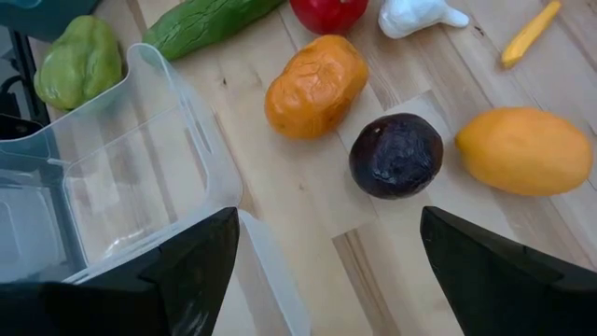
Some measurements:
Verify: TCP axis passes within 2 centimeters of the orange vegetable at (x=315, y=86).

Nope

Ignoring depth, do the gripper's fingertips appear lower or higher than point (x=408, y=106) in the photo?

Lower

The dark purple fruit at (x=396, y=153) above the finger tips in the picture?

Yep

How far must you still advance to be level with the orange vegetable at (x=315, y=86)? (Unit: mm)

132 millimeters

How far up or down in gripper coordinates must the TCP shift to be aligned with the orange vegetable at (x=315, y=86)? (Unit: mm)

Up 36 millimeters

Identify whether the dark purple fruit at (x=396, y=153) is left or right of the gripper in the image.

Right

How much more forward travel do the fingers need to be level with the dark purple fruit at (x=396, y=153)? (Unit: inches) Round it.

4 inches

